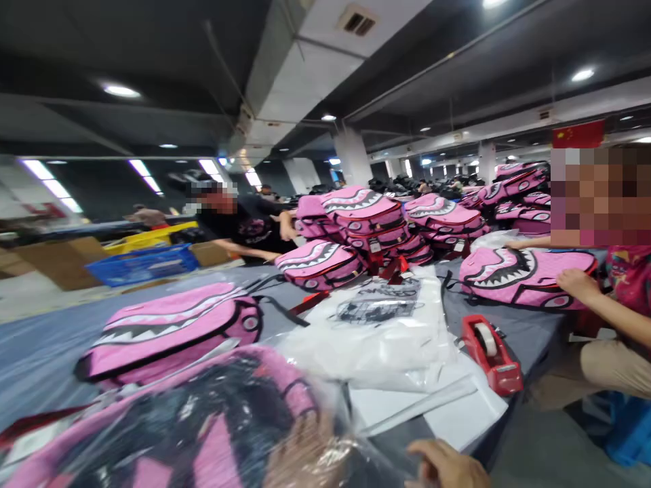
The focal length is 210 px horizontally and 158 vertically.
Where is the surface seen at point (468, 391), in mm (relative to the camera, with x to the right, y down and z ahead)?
(275, 421, 369)

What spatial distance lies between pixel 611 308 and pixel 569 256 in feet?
1.005

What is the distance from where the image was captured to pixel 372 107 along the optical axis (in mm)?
5105

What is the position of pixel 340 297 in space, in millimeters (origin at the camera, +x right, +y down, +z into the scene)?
(59, 301, 987)

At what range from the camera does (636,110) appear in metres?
2.645

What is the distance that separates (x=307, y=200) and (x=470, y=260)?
3.537ft

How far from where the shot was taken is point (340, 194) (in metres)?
1.315

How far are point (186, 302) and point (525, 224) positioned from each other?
6.285 feet

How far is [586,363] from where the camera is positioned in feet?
1.163

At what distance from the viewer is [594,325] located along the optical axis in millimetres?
382

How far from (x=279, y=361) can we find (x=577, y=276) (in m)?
0.829

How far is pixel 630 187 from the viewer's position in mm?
187

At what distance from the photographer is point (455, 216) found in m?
1.072

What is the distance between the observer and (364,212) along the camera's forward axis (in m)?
1.115

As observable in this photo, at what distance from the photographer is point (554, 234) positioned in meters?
0.596

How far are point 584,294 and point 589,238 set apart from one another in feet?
1.091

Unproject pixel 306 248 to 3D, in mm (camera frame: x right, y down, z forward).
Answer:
(-93, 34, 1427)

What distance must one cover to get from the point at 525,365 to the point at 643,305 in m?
0.328
